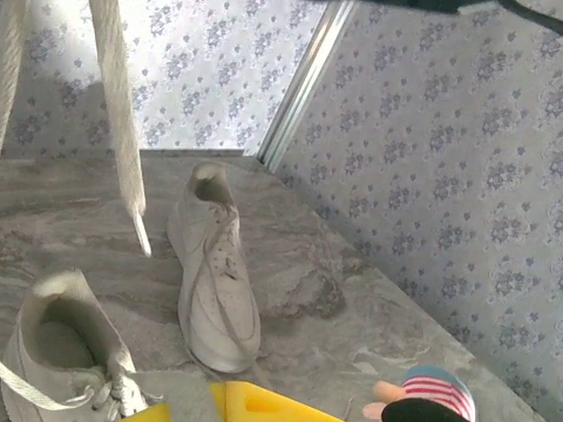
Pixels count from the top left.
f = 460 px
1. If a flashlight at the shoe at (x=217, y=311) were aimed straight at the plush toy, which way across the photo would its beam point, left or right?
Right
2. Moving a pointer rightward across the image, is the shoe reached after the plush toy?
No
